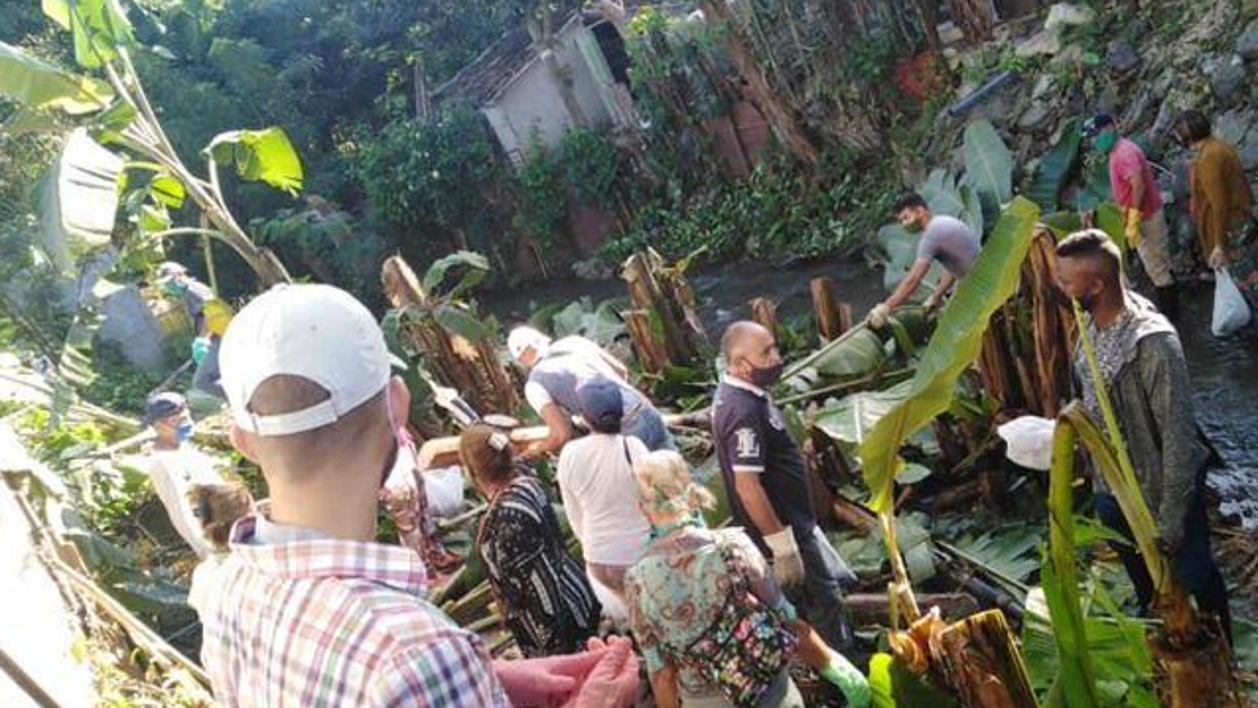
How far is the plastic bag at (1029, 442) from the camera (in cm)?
346.1
